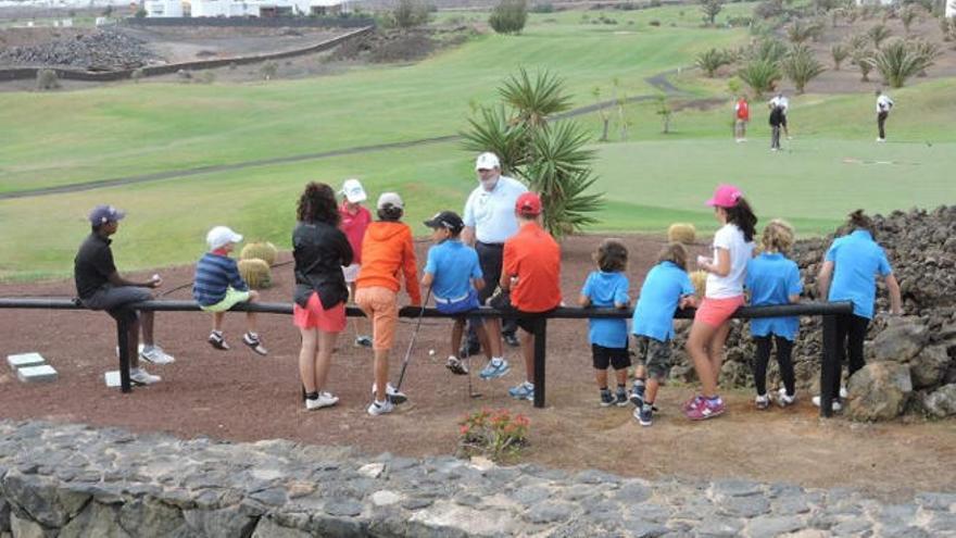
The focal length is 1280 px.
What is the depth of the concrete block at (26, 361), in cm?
1160.9
